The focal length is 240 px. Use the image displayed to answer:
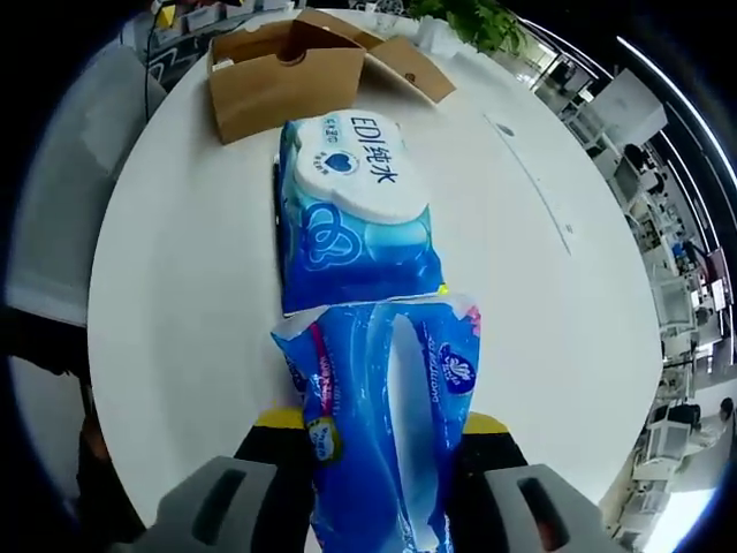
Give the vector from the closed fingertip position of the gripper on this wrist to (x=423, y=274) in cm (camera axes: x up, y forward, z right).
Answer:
(6.7, 0.6, 1.2)

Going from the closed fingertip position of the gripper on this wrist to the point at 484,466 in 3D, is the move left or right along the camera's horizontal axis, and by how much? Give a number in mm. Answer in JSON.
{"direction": "right", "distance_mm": 21}

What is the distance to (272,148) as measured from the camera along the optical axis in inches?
7.38

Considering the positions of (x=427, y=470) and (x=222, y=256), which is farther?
(x=222, y=256)

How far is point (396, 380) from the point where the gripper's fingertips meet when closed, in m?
0.057

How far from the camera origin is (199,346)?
129 mm

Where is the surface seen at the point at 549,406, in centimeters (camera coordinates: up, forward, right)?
(-11.0, 18.5, 17.1)

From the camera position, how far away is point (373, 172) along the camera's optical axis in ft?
0.385

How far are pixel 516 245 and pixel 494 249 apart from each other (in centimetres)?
3.6

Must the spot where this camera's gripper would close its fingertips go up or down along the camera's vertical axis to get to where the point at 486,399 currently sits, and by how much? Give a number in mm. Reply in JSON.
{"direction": "down", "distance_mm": 26}

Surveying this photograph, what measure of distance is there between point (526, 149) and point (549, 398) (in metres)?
0.404

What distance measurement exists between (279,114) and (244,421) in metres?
0.273

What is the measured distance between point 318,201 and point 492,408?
0.192m

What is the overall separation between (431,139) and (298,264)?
0.240 meters

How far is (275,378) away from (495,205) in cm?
26.7

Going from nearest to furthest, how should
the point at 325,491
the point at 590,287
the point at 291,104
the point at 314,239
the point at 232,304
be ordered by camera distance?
the point at 325,491, the point at 314,239, the point at 232,304, the point at 291,104, the point at 590,287

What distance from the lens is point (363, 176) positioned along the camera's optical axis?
11.4cm

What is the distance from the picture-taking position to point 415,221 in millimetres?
120

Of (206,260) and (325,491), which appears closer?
(325,491)

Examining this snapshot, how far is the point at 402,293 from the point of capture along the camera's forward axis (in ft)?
0.440

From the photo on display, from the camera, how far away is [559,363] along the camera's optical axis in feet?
0.661

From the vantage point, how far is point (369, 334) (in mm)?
82

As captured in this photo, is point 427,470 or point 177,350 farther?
point 177,350

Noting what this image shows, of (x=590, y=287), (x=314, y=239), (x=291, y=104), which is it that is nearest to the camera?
(x=314, y=239)

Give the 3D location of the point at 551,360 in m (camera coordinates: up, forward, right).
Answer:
(-0.065, 0.199, 0.174)

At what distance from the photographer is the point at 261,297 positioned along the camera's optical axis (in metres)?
0.150

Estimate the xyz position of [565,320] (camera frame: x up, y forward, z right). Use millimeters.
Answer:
(-28, 221, 213)
